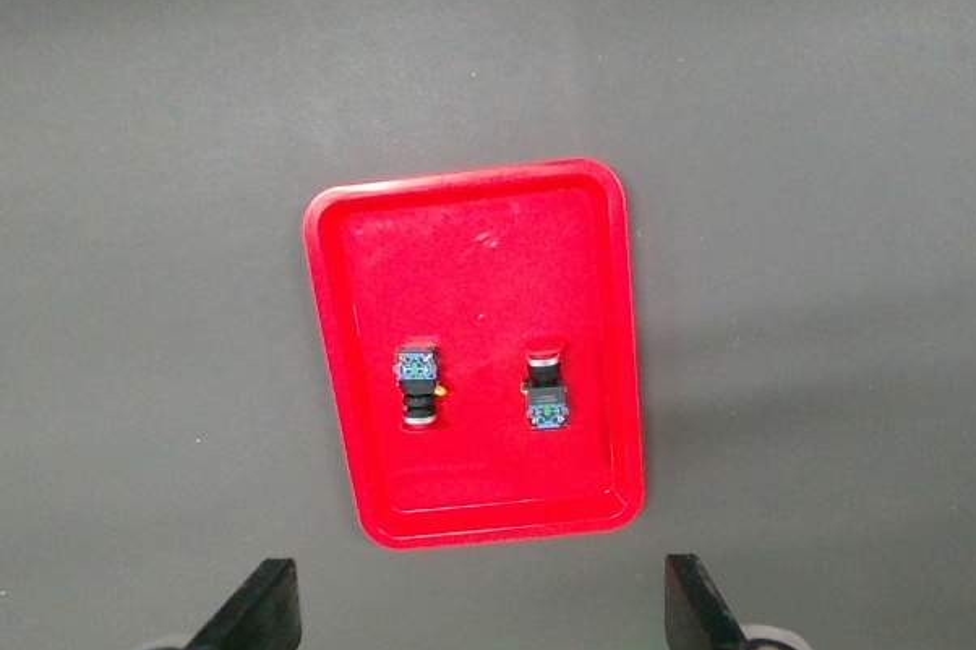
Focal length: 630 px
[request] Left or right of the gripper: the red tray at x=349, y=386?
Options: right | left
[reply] left
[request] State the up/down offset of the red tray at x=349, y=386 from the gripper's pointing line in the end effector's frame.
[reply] 0.1 inches up
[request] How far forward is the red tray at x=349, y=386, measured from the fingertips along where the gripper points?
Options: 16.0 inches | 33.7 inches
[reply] 16.0 inches
